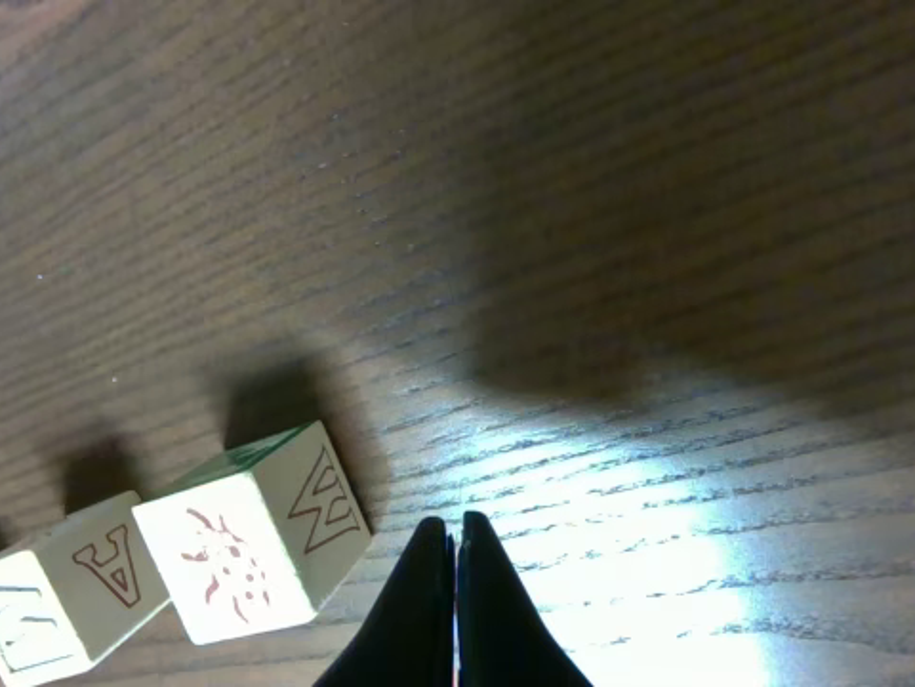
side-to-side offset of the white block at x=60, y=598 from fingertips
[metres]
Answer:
0.081 m to the left to line up with the white block at x=60, y=598.
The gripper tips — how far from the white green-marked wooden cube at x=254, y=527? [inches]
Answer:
About 1.4 in straight-line.
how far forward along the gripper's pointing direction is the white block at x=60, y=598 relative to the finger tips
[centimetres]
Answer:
2.3 cm forward.
